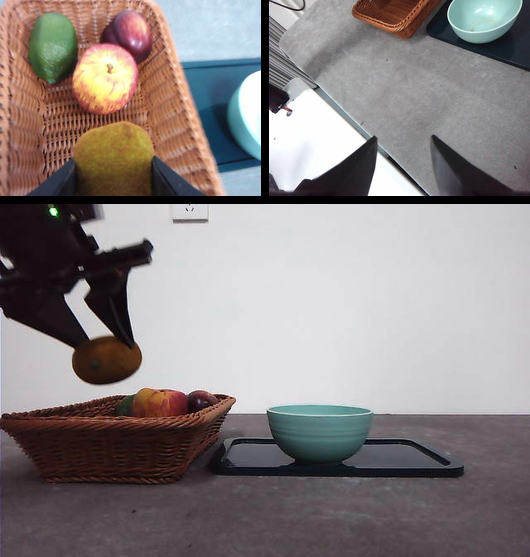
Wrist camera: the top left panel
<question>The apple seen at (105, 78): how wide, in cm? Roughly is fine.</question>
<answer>The apple seen at (105, 78): about 6 cm.</answer>
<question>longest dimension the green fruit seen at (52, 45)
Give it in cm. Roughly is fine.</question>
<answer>Around 8 cm long.</answer>
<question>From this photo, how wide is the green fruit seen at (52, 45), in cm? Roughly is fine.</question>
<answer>The green fruit seen at (52, 45): about 5 cm.</answer>
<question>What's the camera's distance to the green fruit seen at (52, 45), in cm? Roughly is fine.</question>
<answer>Estimated at 23 cm.</answer>
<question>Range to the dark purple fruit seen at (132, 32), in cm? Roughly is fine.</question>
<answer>It's roughly 24 cm from the lens.</answer>
